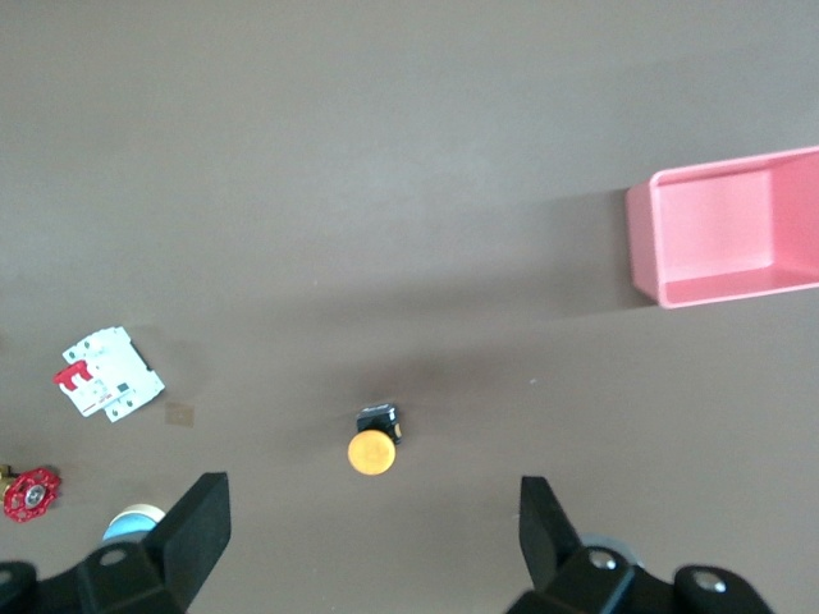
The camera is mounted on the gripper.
Q: Report the vector from the camera to the yellow button as three numbers in cm, with axes x right, y down, z forward.
A: [-3.4, 12.0, 41.1]
